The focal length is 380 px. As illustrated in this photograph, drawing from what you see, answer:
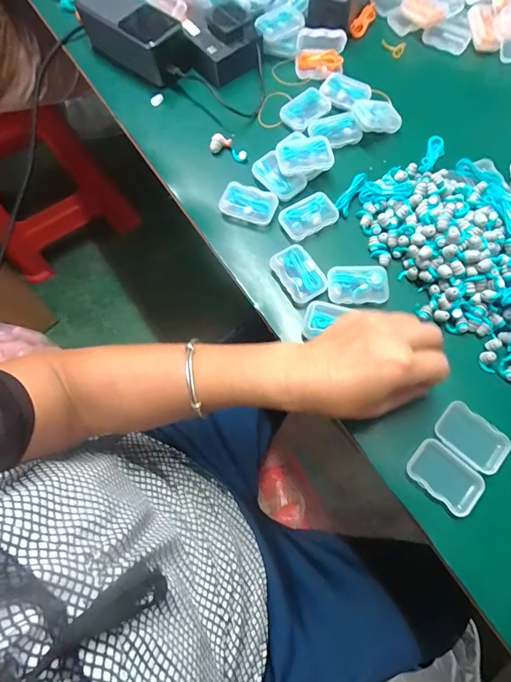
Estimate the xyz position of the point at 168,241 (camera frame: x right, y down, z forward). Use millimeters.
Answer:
(-289, -339, 1305)

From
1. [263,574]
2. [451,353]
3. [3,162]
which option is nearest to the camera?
[451,353]

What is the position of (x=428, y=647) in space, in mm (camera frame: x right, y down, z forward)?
(223, 390, 479)

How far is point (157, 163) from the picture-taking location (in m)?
0.434

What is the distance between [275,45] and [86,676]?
58.2cm

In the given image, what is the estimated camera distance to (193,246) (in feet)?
4.343

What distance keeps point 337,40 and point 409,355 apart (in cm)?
38.9

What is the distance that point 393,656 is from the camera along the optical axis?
415mm

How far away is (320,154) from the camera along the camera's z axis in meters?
0.369

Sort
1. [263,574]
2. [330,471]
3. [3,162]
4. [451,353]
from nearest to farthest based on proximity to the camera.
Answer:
[451,353], [263,574], [330,471], [3,162]

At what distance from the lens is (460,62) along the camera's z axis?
45.1cm

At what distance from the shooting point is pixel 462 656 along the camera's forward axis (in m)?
0.754

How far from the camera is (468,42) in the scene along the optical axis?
44.0 centimetres

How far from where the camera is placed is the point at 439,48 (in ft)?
1.481

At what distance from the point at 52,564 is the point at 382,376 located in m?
0.227

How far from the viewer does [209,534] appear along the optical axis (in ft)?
1.166

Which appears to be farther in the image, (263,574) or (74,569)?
(263,574)

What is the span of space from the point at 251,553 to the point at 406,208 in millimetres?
373

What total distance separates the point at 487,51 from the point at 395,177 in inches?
9.39

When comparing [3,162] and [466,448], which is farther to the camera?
[3,162]

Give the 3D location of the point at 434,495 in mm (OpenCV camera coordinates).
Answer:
(140, 119, 288)

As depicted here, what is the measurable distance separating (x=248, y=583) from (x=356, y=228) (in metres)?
0.363

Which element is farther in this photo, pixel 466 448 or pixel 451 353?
pixel 451 353
